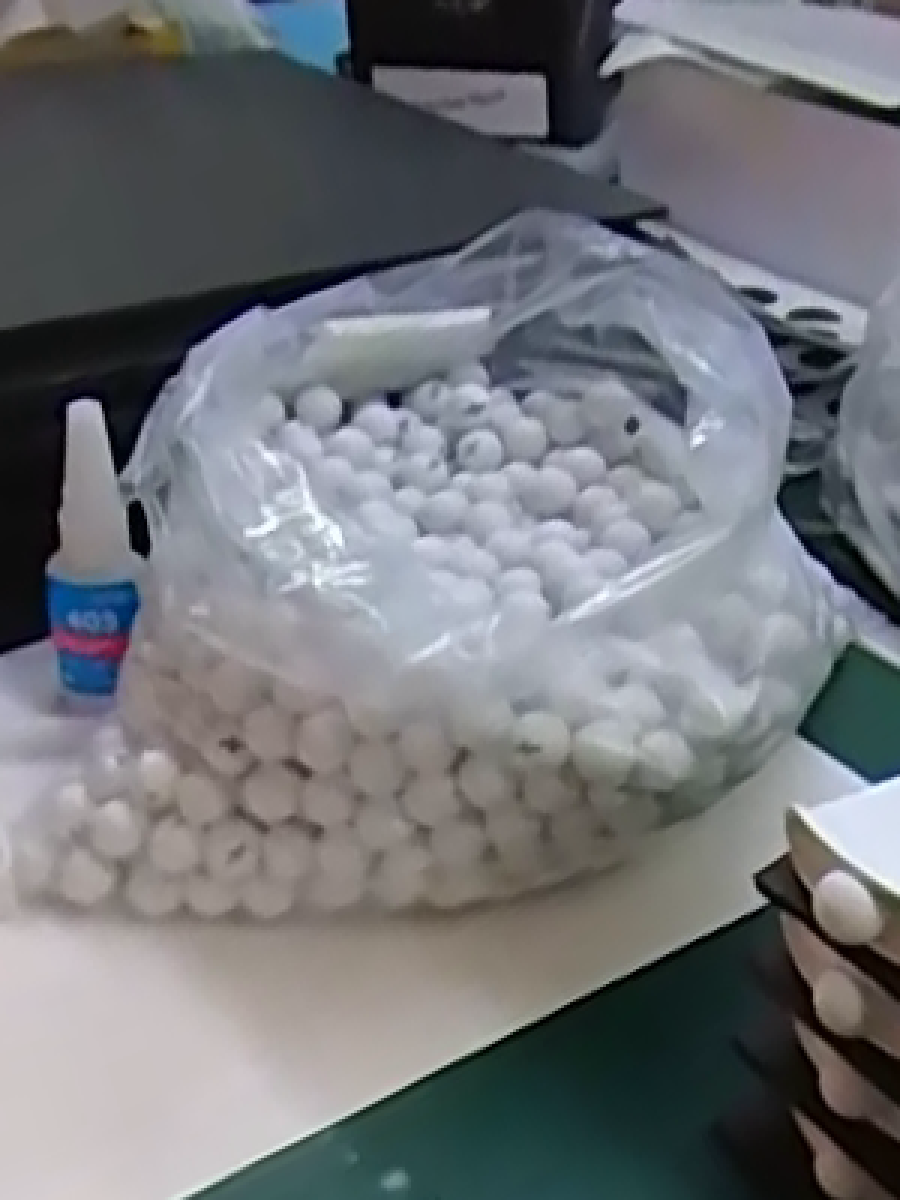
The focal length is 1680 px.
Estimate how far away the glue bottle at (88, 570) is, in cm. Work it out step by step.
Opposite edges: (101, 405), (76, 703)
True size ≈ 9.9 cm
Apparent size = √((101 - 76)² + (703 - 405)²) = 299 px
Depth = focal length × true size / apparent size = 1680 × 9.9 / 299 = 55.6 cm
